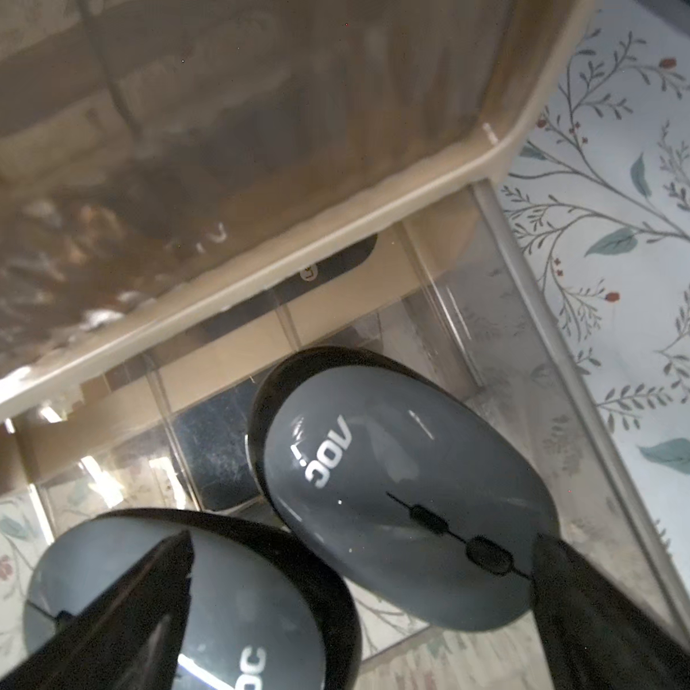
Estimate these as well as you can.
Find the left/right offset of the dark grey mouse near <273, 624> relative to the tips of the gripper.
(A) left by 27mm (B) right by 27mm
(A)
In the wrist cam view, is the dark grey mouse near <273, 624> up or down from where the gripper points, and by how much?
(A) down by 28mm (B) up by 28mm
(A)
What depth would a depth sensor at the camera report for the dark grey mouse near <273, 624>?
(A) 65mm (B) 39mm (C) 181mm (D) 109mm
(D)
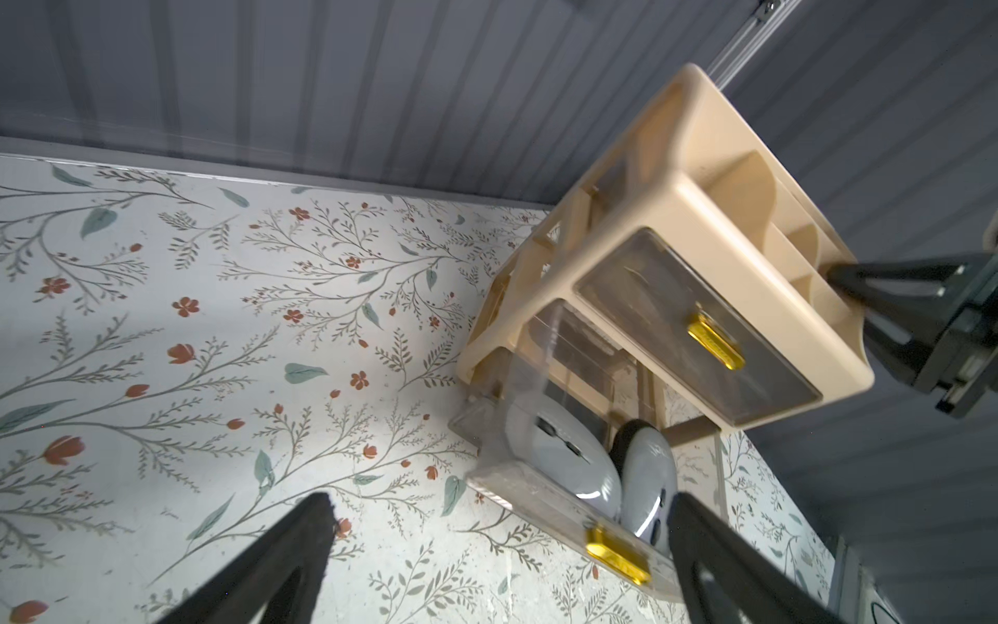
Find the left/right offset of the silver mouse near <639, 473> relative to the tips of the gripper.
(A) right by 106mm (B) left by 106mm
(A)
In the wrist cam view, is the beige organizer near <687, 248> up or down from where the gripper points, and by how much?
(A) up by 30mm (B) down by 30mm
(A)
What depth would a depth sensor at the camera report for the silver mouse near <639, 473>?
(A) 611mm (B) 930mm (C) 264mm (D) 401mm
(C)
